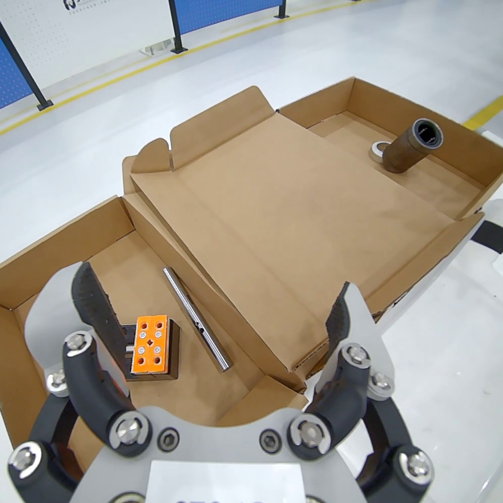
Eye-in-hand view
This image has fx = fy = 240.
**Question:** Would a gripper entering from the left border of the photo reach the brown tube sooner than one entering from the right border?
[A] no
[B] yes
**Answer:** A

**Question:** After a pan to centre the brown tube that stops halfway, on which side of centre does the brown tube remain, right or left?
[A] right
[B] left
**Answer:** A

